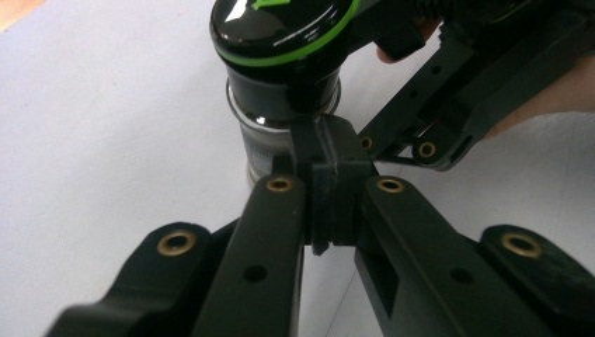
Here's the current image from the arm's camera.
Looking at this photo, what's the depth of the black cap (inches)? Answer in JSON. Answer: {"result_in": 3.1}
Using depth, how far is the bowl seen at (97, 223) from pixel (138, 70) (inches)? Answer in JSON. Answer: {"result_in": null}
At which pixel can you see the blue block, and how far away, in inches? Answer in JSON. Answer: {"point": null, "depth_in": null}
